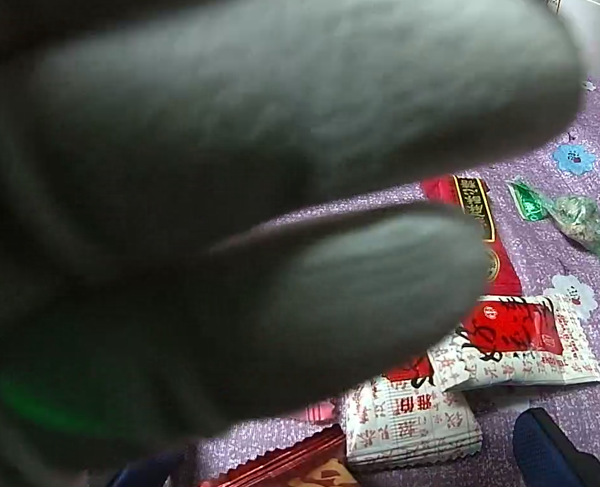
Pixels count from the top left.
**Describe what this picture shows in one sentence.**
Large dark gripper fingers block much of the view of several wrapped snacks or candies lying on a purple floral cloth.

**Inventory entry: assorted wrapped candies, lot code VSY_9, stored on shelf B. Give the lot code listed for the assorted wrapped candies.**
The lot code is VSY_9.

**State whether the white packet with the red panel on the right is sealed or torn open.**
Sealed

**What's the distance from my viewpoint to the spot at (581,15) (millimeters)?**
approx. 253 mm

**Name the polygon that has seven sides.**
A heptagon

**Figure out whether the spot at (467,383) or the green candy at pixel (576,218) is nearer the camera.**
the spot at (467,383)

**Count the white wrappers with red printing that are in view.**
Two

